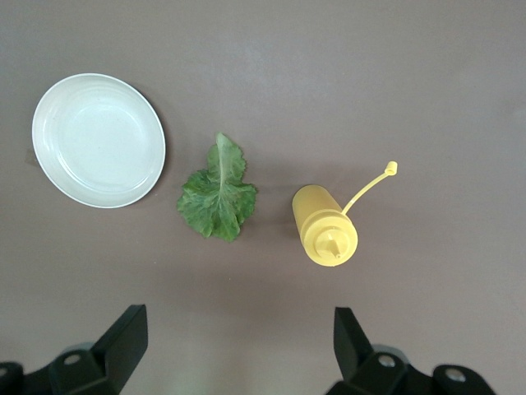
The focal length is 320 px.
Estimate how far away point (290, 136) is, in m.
0.489
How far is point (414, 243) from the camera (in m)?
0.531
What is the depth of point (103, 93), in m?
0.467
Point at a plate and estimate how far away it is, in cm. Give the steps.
Position in the image: (99, 146)
Edges: (48, 90), (148, 190)
Span in the image = √((148 - 48)² + (190 - 90)²) = 141 px
Physical span ≈ 19.9 cm
Distance = focal length · physical span / span in the image = 320 · 19.9 / 141 = 45.2 cm
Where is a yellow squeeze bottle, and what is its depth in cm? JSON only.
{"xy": [327, 232], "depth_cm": 34.8}
